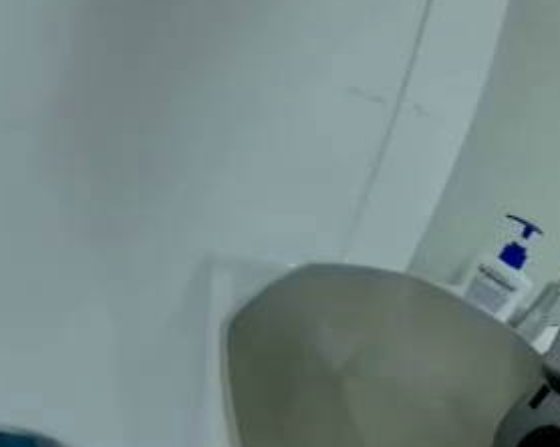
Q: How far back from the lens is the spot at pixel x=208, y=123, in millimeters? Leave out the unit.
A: 317
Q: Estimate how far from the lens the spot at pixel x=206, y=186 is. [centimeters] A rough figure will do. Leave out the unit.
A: 34
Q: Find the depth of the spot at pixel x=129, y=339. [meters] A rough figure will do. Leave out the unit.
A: 0.38
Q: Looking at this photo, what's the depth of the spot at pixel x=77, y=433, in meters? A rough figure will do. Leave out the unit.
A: 0.44
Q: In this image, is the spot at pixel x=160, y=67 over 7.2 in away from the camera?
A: Yep.
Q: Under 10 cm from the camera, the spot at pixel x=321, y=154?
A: Nope.
